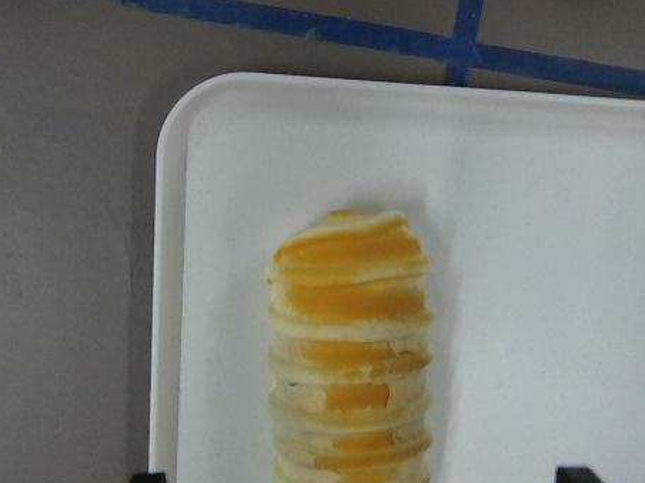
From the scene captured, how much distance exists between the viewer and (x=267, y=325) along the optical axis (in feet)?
0.939

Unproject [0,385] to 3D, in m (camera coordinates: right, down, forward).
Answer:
(-0.139, 0.062, 0.283)

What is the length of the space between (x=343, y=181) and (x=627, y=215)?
0.125 metres

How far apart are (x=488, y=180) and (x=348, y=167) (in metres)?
0.060

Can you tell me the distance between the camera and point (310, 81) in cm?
26.0

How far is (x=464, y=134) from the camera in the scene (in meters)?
0.277

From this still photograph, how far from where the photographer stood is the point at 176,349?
28.3 cm

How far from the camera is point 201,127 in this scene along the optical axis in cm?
26.7

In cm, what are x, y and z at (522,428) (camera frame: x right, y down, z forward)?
(9.2, 8.6, 30.3)

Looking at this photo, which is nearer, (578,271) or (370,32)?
(370,32)

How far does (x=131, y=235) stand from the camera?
10.86 inches

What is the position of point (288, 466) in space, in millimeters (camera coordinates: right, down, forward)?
(-13, 91, 264)

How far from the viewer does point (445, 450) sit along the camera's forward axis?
11.91 inches

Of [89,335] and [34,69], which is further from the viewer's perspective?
[89,335]

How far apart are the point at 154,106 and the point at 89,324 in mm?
97

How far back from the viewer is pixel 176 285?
0.910 feet

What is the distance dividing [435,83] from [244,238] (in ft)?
0.337

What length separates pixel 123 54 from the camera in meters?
0.263

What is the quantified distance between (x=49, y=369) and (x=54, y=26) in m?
0.143

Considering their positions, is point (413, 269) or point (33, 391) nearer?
point (413, 269)

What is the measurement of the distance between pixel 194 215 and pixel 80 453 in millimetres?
120
